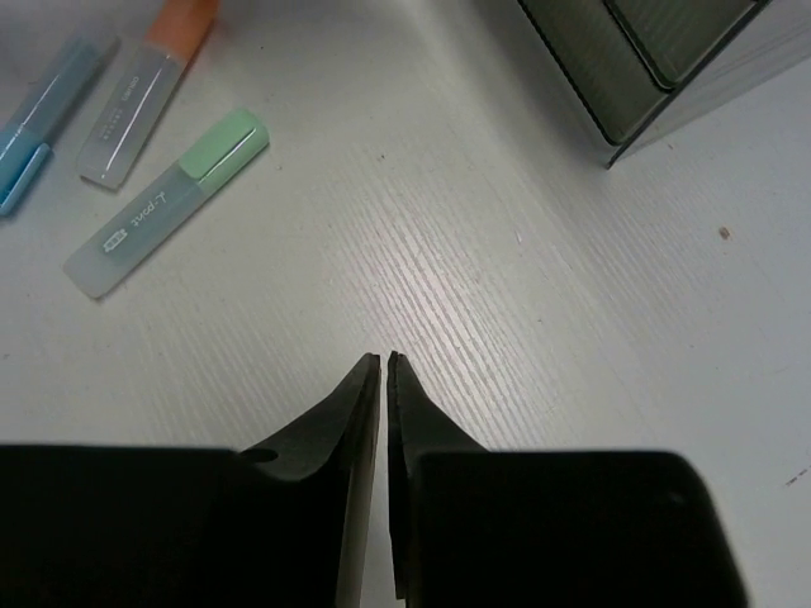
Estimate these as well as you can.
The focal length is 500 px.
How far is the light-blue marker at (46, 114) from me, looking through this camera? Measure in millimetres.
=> Approximately 243 mm.
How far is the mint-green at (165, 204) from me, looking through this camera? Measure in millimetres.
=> Approximately 238 mm.
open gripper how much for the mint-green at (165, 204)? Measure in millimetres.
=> Approximately 23 mm.
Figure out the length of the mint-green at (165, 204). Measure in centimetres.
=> Approximately 11.9 cm.
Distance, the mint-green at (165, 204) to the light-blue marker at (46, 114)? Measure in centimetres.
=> Approximately 7.7 cm.
